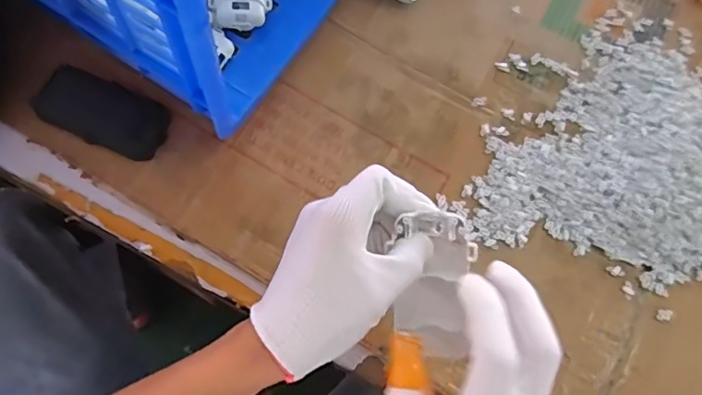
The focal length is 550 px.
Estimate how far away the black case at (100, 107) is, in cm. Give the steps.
Endpoints: (44, 85), (164, 142)
True span ≈ 11.4 cm
Span in the image = √((164 - 44)² + (142 - 85)²) = 133 px
Depth = focal length · true span / span in the image = 550 · 11.4 / 133 = 47.1 cm
